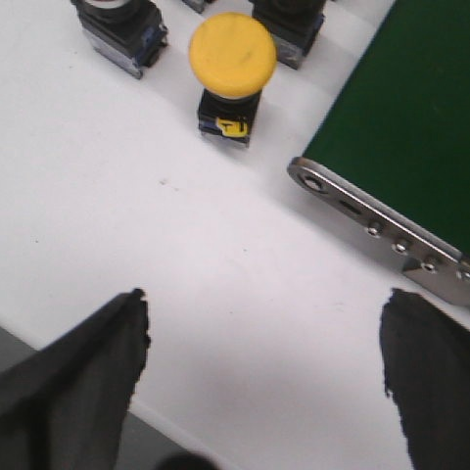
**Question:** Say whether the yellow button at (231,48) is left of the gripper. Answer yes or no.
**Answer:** yes

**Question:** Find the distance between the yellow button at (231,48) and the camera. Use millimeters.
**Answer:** 211 mm

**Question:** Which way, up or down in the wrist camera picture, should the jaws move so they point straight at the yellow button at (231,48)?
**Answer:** up

